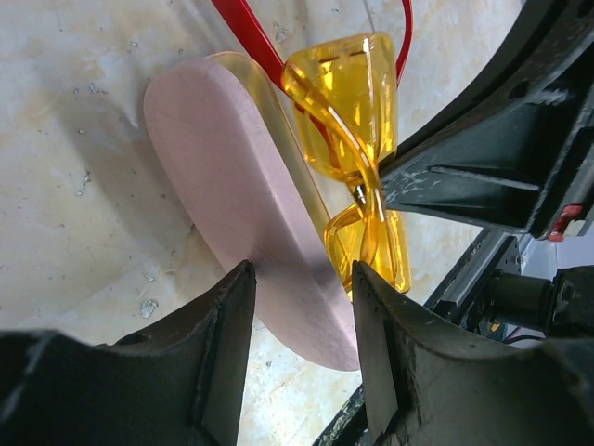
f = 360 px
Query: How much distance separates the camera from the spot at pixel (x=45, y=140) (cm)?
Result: 14.2 cm or so.
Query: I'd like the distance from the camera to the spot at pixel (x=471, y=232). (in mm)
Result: I'd estimate 430 mm.
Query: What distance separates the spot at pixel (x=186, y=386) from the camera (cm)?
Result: 6.5 cm or so.
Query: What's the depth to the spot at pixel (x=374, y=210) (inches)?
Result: 6.4 in, roughly.
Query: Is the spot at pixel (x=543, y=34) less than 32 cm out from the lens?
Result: Yes.
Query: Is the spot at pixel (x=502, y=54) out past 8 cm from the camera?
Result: Yes.
